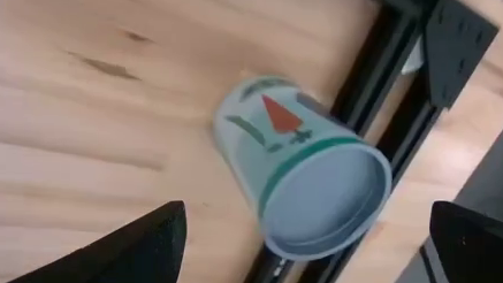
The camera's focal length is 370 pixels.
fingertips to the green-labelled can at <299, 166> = 4cm
